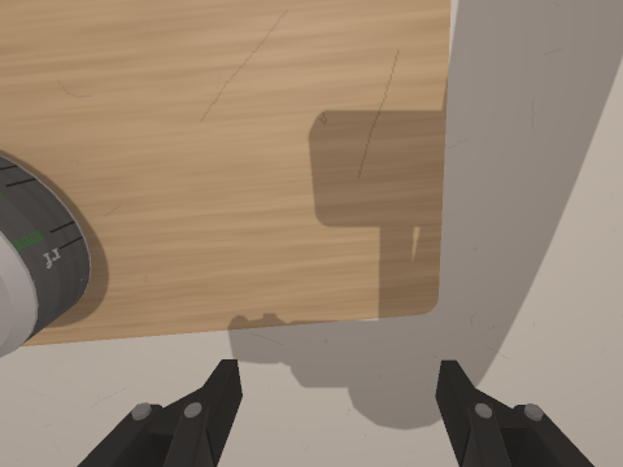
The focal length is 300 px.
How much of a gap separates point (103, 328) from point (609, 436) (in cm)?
30.8

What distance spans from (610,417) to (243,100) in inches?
10.65

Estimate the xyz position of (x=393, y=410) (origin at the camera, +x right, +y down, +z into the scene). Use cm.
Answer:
(5.0, 10.7, 17.7)

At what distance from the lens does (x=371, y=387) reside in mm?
170

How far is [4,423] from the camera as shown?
205mm

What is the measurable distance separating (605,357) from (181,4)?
25.5 cm

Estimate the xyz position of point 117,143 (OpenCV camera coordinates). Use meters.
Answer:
(-0.075, -0.035, 0.127)

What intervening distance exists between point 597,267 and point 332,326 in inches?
5.16

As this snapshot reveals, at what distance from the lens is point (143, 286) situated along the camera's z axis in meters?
0.154

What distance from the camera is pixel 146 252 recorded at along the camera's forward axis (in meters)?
0.147

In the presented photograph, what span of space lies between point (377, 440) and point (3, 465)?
0.809 ft

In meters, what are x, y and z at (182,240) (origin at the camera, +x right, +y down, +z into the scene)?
(-0.057, 0.003, 0.142)

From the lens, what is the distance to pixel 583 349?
14.8 centimetres

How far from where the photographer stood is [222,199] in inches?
5.22

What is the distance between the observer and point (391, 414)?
0.178 m

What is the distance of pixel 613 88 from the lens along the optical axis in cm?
10.0

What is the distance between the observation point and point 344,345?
0.524ft
